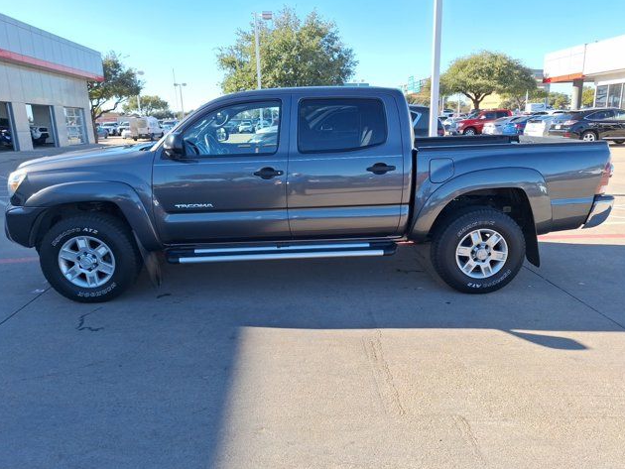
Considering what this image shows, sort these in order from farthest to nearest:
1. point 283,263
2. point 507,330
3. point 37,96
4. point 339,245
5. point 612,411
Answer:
point 37,96 → point 283,263 → point 339,245 → point 507,330 → point 612,411

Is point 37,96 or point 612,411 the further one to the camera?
point 37,96

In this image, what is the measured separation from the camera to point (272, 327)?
4.08m

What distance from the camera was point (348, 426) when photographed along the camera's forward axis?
2787mm

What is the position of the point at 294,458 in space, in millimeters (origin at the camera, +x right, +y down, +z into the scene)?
(-98, 1198, 2539)

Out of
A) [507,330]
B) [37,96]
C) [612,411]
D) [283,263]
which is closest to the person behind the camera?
[612,411]

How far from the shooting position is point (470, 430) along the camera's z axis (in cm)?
273

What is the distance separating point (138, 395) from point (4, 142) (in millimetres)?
28585

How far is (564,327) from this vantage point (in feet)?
13.1

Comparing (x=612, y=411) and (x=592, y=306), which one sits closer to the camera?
(x=612, y=411)

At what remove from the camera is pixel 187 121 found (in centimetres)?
442

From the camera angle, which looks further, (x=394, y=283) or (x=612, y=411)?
(x=394, y=283)

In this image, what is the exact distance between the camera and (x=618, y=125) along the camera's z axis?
68.1ft

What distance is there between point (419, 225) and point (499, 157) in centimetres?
99

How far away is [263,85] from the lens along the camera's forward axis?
2677 centimetres

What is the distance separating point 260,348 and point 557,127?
2138 centimetres

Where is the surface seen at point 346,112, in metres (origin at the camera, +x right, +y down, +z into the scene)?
(0.33, -1.19, 4.62)

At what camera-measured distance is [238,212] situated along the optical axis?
178 inches

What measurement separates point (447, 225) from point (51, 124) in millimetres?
31393

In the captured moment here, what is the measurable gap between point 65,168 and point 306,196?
226 cm

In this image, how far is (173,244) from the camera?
15.3 feet

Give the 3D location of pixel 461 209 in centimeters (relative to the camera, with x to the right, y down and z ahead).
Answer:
(150, -25, 475)

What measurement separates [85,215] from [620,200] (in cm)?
956
